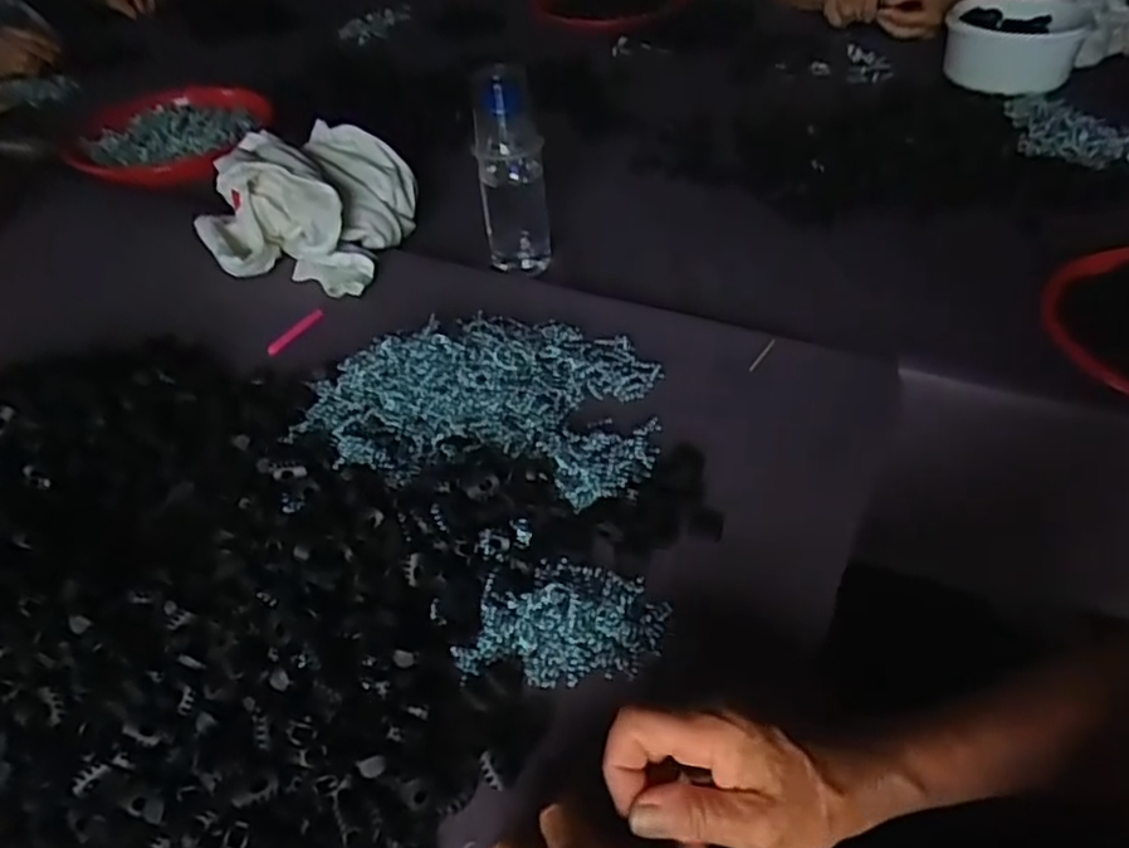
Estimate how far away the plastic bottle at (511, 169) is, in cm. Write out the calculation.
Edges: (500, 63), (519, 271)
Real span ≈ 18.9 cm
Apparent span = √((519 − 500)² + (271 − 63)²) = 209 px
Focal length ≈ 810 px
Distance = focal length × real span ÷ apparent span = 810 × 18.9 ÷ 209 = 73.2 cm
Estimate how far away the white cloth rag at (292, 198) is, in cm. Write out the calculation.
Edges: (194, 222), (416, 223)
Real span ≈ 21.4 cm
Apparent span = √((416 − 194)² + (223 − 222)²) = 222 px
Distance = focal length × real span ÷ apparent span = 810 × 21.4 ÷ 222 = 78.1 cm
